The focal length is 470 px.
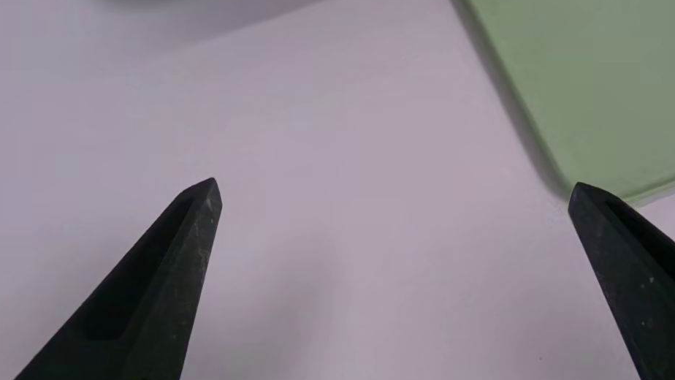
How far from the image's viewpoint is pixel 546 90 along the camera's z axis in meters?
0.314

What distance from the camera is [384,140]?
318 millimetres

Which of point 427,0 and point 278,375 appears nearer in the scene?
point 278,375

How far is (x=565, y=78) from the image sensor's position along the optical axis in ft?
1.033

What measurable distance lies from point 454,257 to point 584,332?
8.5 cm

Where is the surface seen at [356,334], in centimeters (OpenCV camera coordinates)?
(1.2, 8.6, 27.8)

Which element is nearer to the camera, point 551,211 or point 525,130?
point 551,211

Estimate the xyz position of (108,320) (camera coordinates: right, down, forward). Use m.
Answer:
(-0.038, 0.022, 0.078)

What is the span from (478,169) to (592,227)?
0.656 ft

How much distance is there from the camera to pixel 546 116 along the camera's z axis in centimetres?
30.8

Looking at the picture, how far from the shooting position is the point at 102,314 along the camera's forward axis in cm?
7.9

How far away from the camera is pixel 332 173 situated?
31.5 centimetres

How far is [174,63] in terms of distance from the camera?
0.362m

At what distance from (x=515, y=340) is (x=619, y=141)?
0.145 metres

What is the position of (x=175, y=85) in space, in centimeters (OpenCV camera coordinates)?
(-11.8, -7.6, 35.5)

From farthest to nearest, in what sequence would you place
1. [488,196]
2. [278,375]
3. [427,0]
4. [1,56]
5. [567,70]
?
[1,56] > [427,0] > [567,70] > [488,196] > [278,375]

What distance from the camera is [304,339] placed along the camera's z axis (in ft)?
0.922

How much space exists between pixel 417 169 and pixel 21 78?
31.2cm

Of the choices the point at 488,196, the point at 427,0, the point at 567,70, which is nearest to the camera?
the point at 488,196

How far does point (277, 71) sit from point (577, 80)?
0.208 m

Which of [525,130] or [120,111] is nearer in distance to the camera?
[525,130]

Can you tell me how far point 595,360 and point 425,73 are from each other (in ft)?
0.694

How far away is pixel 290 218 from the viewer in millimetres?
308
